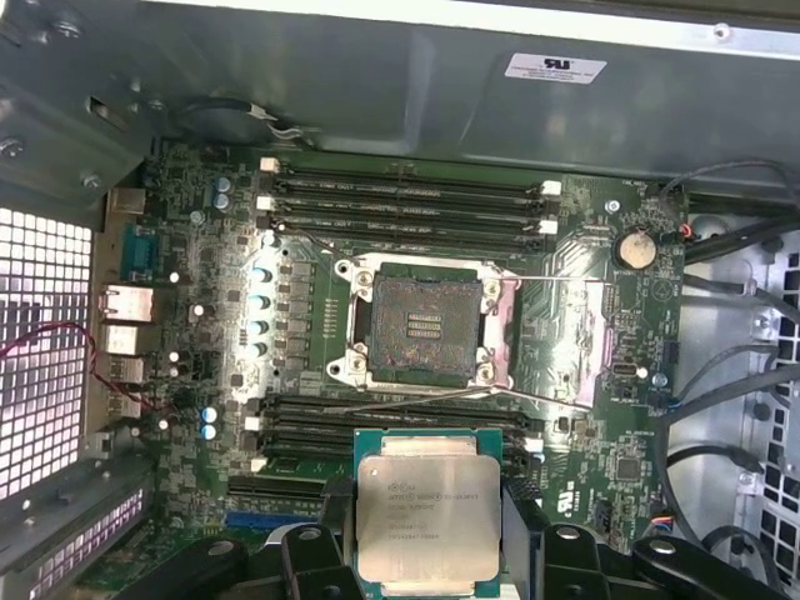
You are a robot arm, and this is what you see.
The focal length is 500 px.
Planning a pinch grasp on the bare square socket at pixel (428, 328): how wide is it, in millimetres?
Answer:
The bare square socket at pixel (428, 328): about 87 mm.
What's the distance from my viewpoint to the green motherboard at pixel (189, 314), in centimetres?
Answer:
Estimated at 27.3 cm.
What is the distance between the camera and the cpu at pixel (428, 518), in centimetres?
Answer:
About 14.4 cm.
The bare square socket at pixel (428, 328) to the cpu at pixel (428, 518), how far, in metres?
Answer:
About 0.138 m.
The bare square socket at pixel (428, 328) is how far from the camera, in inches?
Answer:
I'd estimate 10.8 in.
